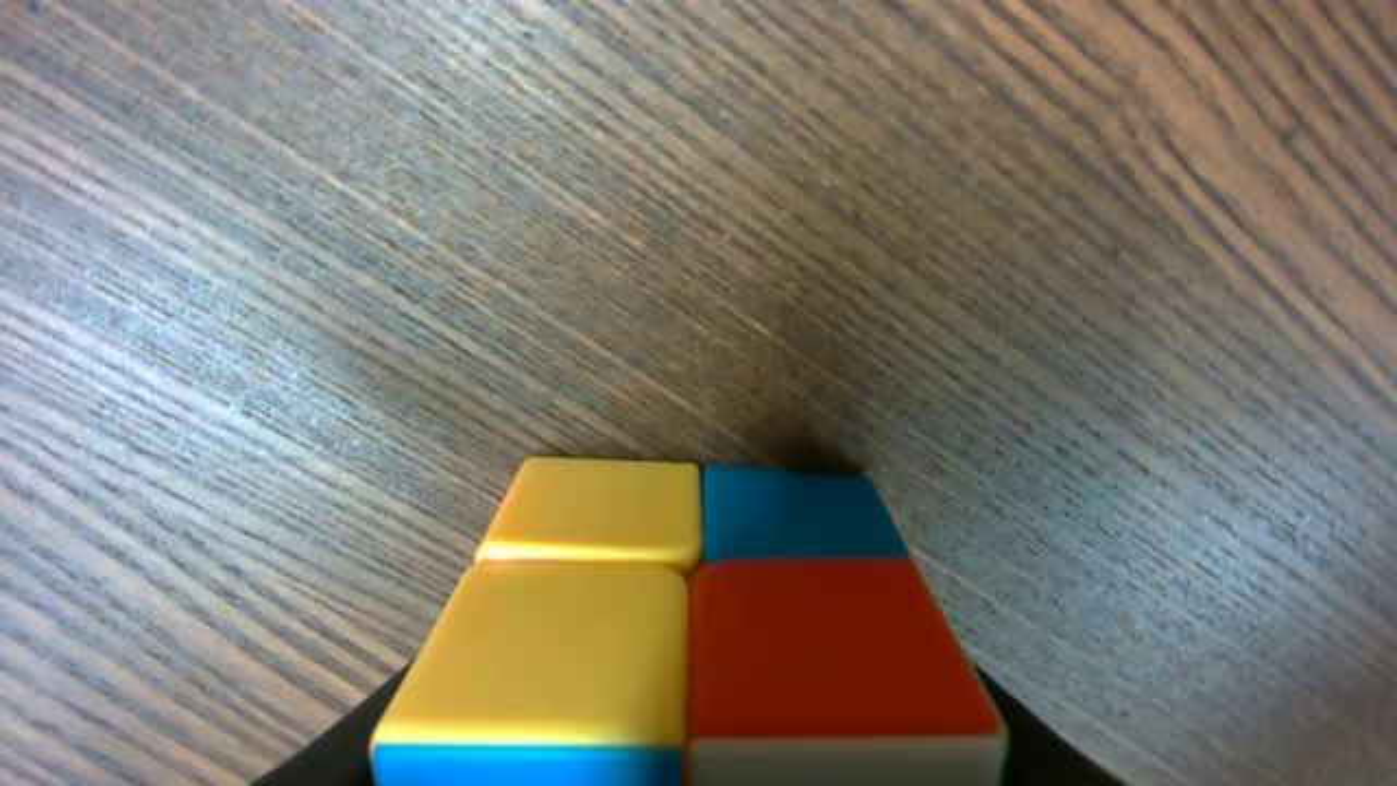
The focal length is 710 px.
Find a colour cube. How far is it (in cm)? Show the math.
Location: (627, 669)
Edge pixels: (439, 622), (946, 622)
Size in the image = 946 − 439 = 507 px
Real size ≈ 4.9 cm
Distance = focal length × real size / size in the image = 710 × 4.9 / 507 = 6.9 cm
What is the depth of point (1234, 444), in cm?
10.0
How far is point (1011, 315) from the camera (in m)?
0.094
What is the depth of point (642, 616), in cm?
7.1
